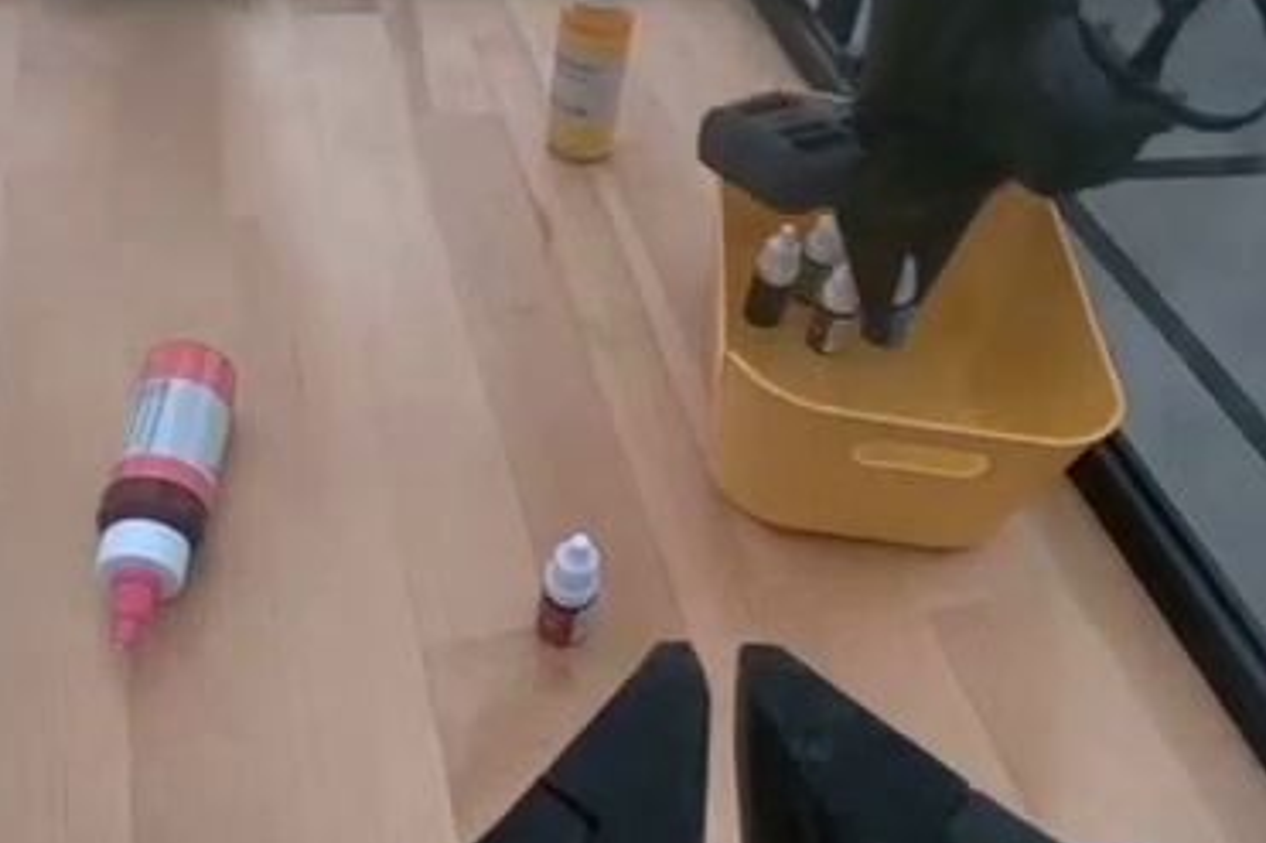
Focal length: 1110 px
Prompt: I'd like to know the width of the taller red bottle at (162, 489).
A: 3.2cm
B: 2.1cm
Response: A: 3.2cm

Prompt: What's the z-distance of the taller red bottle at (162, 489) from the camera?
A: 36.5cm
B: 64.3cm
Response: A: 36.5cm

